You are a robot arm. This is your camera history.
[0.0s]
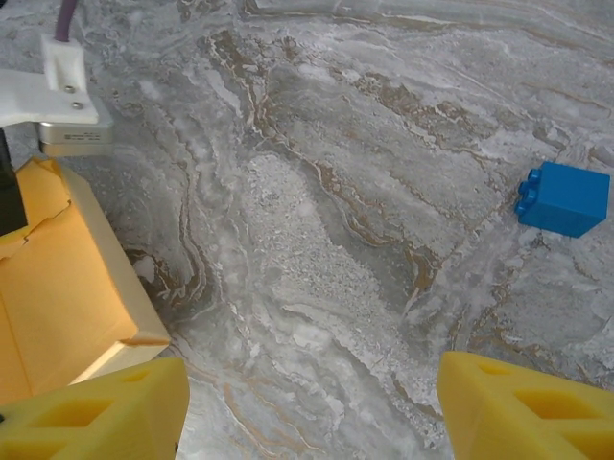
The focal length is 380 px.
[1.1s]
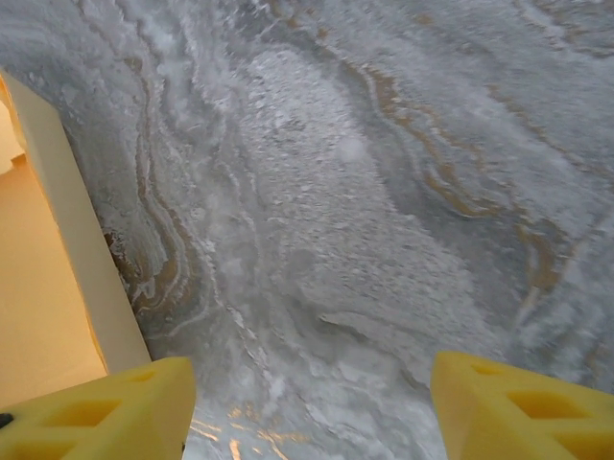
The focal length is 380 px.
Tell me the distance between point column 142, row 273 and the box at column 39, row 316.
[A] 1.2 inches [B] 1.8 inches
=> B
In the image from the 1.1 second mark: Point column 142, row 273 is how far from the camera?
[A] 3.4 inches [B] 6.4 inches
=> B
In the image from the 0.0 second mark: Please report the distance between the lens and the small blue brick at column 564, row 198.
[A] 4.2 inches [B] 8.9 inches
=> B
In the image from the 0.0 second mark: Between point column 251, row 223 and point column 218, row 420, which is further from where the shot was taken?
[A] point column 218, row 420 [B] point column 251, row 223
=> B
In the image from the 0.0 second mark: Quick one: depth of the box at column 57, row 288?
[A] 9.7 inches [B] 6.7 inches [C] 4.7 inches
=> A
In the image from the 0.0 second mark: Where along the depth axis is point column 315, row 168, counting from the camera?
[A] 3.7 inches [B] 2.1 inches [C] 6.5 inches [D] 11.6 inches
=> D
